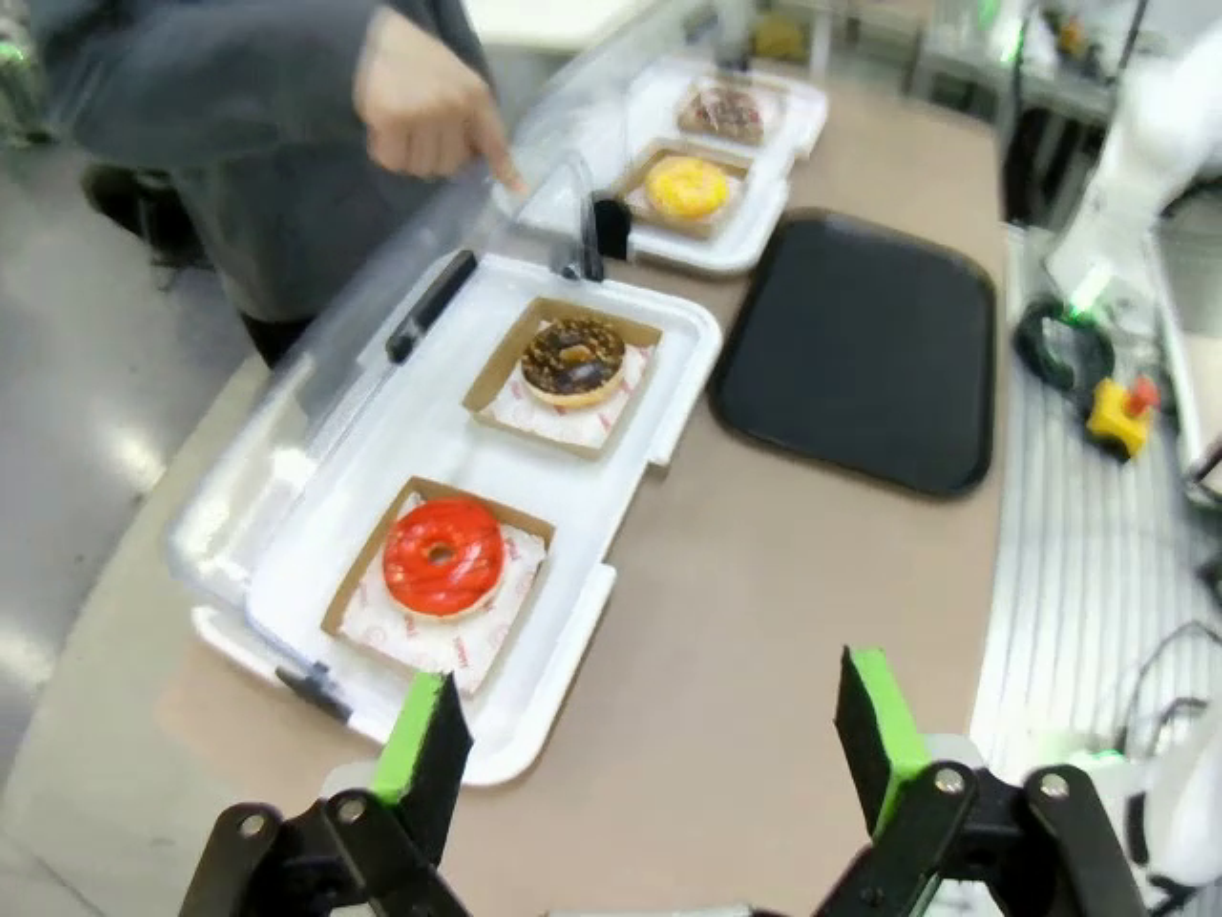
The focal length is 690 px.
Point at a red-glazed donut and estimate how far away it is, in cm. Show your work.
Position in the image: (443, 554)
Edges: (384, 558), (503, 558)
Size in the image = 503 − 384 = 119 px
Physical size ≈ 8.8 cm
Distance from the camera = focal length × physical size ÷ size in the image = 690 × 8.8 ÷ 119 = 51.0 cm
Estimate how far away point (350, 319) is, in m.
0.42
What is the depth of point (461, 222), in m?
0.47
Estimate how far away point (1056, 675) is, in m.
0.57
